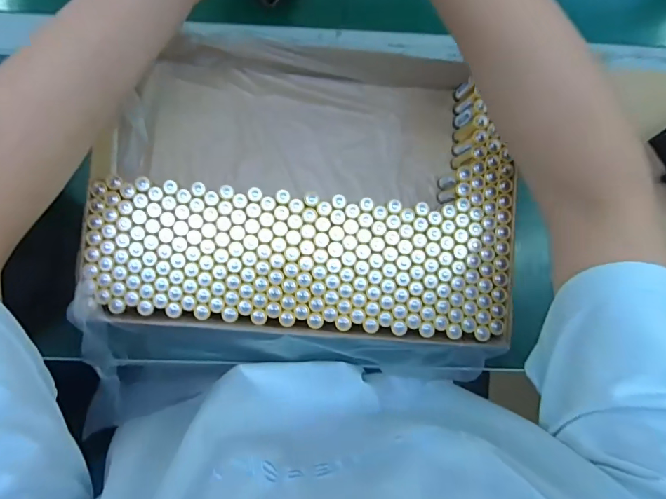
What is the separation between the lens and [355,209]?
0.379 m

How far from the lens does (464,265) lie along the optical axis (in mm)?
392

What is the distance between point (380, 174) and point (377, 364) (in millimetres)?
186

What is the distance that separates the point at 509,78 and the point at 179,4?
0.786ft

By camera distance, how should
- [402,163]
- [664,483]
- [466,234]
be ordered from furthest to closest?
[402,163] → [466,234] → [664,483]

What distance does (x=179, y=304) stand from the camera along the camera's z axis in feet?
1.168

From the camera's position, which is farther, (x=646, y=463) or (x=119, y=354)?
(x=119, y=354)

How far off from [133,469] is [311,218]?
8.96 inches

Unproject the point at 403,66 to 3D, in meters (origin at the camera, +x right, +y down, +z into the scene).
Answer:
(0.069, -0.183, 0.431)

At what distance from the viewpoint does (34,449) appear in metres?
0.202

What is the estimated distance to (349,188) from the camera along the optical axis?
426 mm

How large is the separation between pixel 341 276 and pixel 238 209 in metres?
0.107

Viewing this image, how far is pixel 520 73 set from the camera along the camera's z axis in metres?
0.312

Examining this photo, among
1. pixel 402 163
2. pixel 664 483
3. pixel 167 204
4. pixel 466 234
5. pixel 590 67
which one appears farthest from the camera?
pixel 402 163

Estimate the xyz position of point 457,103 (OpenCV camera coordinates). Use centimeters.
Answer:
(12.2, -14.6, 43.6)

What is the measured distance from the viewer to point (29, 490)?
18.7 centimetres

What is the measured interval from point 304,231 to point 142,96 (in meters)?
0.210

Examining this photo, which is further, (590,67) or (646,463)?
(590,67)

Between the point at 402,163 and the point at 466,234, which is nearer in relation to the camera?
the point at 466,234

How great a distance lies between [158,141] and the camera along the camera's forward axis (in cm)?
39.7

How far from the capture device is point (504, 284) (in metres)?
0.396

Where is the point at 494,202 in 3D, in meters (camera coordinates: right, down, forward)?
(0.142, -0.042, 0.397)

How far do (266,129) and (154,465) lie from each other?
0.303m
